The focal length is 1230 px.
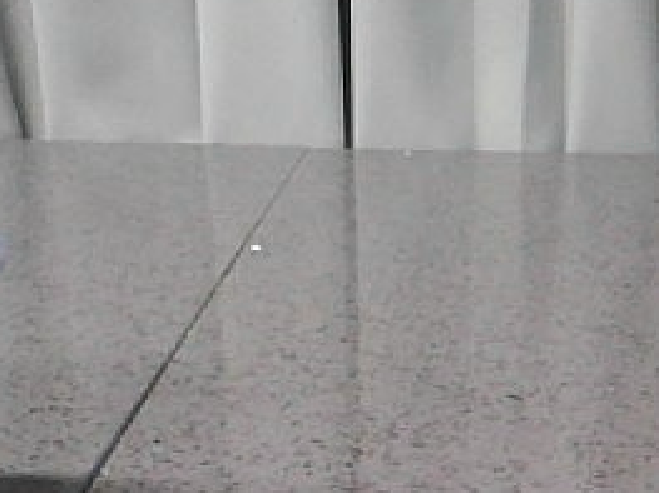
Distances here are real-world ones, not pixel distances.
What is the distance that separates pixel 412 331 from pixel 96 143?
1.194ft

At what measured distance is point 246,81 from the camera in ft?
2.482

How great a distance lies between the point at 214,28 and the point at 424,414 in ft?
1.349

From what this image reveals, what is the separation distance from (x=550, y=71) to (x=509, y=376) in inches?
13.46

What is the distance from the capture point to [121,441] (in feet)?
1.257

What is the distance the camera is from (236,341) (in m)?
0.459

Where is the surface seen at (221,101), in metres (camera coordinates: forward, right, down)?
(0.764, -0.064, -0.088)

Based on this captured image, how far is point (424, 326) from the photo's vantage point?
1.537 ft

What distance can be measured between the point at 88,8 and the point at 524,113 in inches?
10.45

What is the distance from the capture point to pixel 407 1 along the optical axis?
71.6 centimetres

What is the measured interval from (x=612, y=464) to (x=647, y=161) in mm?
387

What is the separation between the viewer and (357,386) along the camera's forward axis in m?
0.417

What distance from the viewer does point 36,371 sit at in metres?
0.436

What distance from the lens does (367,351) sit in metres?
0.445

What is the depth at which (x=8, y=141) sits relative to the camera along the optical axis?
773 millimetres

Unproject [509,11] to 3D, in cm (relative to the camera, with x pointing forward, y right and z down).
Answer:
(70.6, 10.3, -13.4)

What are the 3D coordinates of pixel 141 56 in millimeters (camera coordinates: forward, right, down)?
(768, -112, -114)
